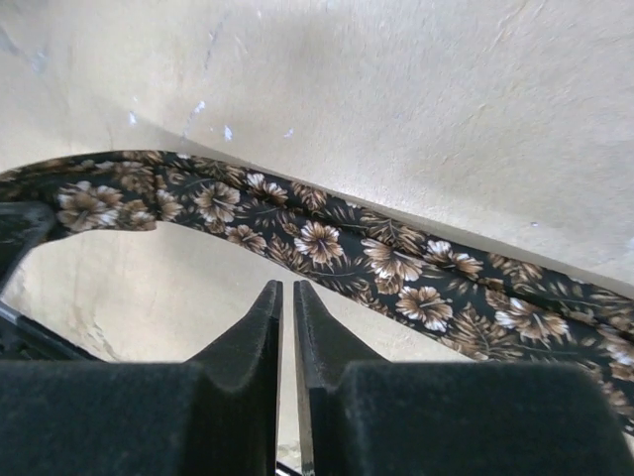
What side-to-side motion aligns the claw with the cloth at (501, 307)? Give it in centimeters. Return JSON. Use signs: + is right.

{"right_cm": 9.0}

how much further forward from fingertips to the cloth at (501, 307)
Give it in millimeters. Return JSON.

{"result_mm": 11}

